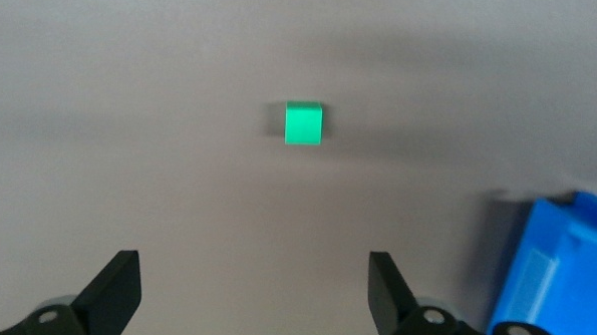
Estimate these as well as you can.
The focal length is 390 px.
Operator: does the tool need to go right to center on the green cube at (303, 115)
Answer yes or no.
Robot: yes
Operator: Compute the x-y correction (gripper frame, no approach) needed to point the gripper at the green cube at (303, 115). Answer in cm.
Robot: right 3.3 centimeters, up 5.7 centimeters
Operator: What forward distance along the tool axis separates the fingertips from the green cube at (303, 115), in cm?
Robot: 21.3 centimeters
